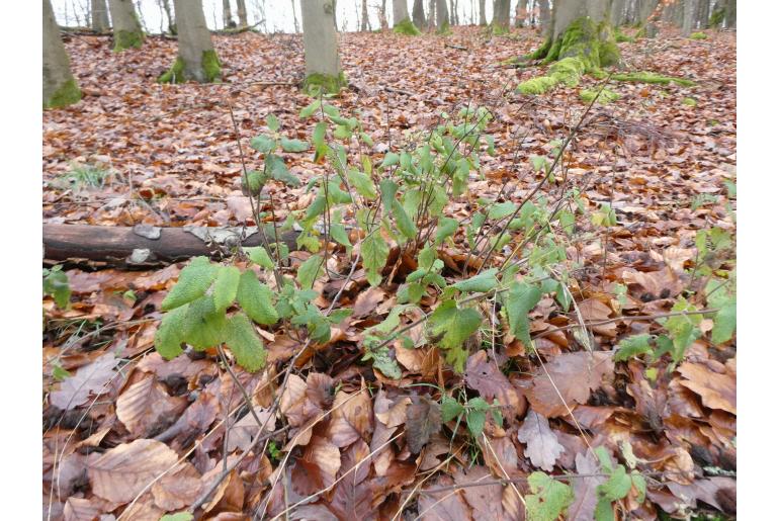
<question>Answer this for the image: the spot at [187, 315] closer to the camera than the spot at [607, 370]?</question>
<answer>yep</answer>
<question>what depth is the fallen beech leaf near [128, 468] at
Use centimetres.</question>
<answer>45.1</answer>
<question>What is the distance between the camera and the green leaf near [454, 330]? Use centimetres.</question>
<answer>39.7</answer>
<question>If you measured straight from the fallen beech leaf near [128, 468] to the green leaf near [454, 330] with a ruler, what would you get? Use centimetres.</question>
<answer>31.7</answer>
<question>What's the range from the camera to the spot at [196, 435]? Use centimetres.</question>
<answer>47.5</answer>
<question>What depth does the camera see the spot at [223, 422] at? Use centimetres.</question>
<answer>47.7</answer>
